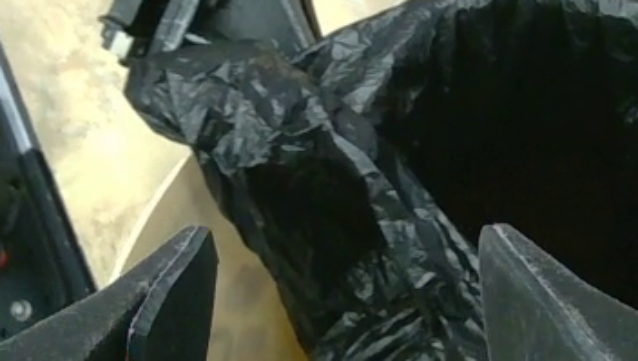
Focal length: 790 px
[request] At what distance from the camera does the point at 309,209 appear? Measure in inches. A rough figure will do.
[reply] Approx. 7in.
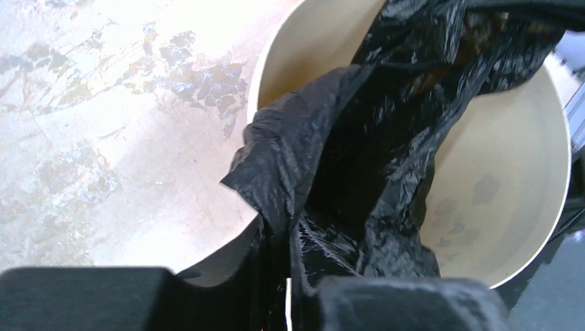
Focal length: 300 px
[request] At what distance from the camera does the point at 533,105 appear? Measure in inches. A rough figure will do.
[reply] Approx. 9in.
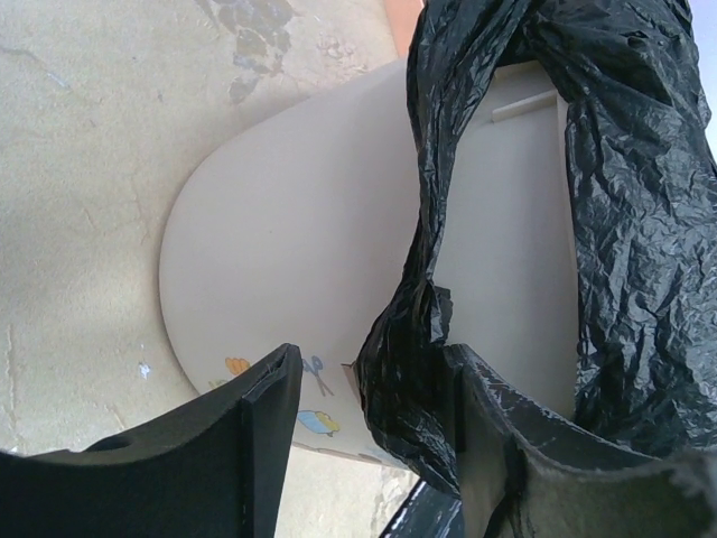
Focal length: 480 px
[request] At what distance from the camera does the point at 271,271 appear? Measure in inches. A rough figure will do.
[reply] Approx. 7in.
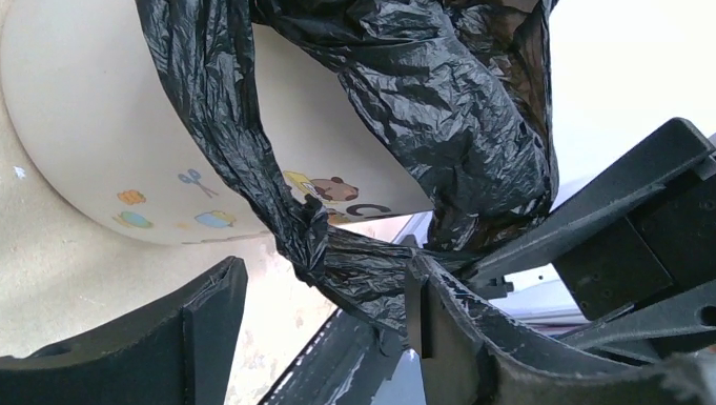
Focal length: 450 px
[request] At what distance from the camera does the point at 307,164 appear? Measure in inches. A rough figure will do.
[reply] Approx. 7in.
